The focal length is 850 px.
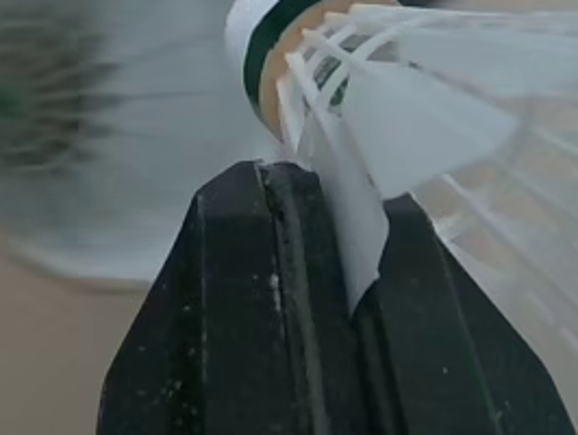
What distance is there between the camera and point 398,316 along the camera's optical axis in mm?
66

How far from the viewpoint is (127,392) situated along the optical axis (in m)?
0.063

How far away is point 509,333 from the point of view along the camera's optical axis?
7.0 cm

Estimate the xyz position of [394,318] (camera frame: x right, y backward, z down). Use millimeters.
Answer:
(8, -66, 7)

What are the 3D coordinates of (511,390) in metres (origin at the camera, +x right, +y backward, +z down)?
(0.016, -0.066, 0.012)

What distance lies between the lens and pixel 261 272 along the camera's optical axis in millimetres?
69

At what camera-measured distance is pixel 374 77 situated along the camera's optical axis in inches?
3.28

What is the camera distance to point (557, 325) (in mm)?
107

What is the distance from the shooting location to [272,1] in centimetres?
10.7

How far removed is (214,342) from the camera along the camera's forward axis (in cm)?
6.3

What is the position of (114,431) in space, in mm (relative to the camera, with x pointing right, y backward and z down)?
(-12, -62, 15)

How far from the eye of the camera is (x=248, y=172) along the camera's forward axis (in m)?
0.078

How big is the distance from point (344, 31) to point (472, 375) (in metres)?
0.045
